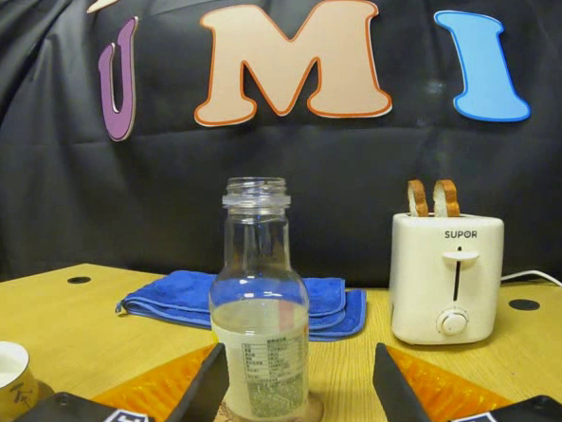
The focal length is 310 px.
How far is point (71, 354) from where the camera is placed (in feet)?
0.818

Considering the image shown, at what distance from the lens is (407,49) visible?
0.450 m

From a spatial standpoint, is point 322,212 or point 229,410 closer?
point 229,410

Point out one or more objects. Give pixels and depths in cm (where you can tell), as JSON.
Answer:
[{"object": "white toaster", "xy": [446, 280], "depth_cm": 26.4}, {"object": "uncapped clear water bottle", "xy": [261, 317]}, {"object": "folded blue towel", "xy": [177, 298], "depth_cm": 41.8}]

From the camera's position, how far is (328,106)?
0.494 meters

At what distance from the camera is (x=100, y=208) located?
66.8 centimetres

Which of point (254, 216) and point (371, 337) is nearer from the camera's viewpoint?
point (254, 216)

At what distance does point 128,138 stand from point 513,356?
810 millimetres

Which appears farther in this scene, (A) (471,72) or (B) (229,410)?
(A) (471,72)

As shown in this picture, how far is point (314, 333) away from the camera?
332 millimetres

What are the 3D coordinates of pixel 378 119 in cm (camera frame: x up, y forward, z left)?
(18.1, 48.0, -16.4)

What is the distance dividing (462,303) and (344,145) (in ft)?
1.137

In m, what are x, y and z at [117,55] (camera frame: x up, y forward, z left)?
(0.450, 0.599, 0.431)

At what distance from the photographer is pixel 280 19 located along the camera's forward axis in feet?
1.624

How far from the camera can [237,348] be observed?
0.148 metres

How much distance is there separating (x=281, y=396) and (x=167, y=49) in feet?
2.432

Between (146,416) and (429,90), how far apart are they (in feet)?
1.908

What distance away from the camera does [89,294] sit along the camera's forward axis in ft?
1.527
